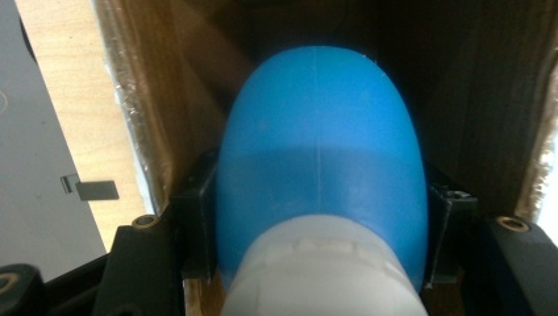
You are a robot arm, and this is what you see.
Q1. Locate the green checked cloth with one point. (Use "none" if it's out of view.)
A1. none

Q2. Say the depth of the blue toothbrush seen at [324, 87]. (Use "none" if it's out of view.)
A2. none

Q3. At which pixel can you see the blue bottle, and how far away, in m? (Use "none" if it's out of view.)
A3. [319, 144], 0.069 m

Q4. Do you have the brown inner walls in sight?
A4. yes

